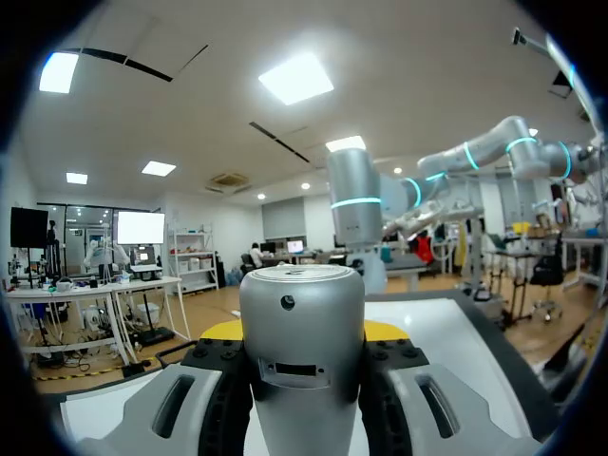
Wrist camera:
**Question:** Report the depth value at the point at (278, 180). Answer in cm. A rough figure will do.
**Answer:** around 461cm

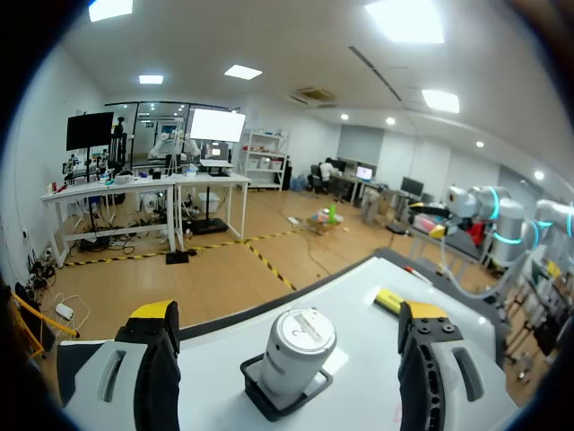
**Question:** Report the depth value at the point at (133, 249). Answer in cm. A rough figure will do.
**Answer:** around 151cm

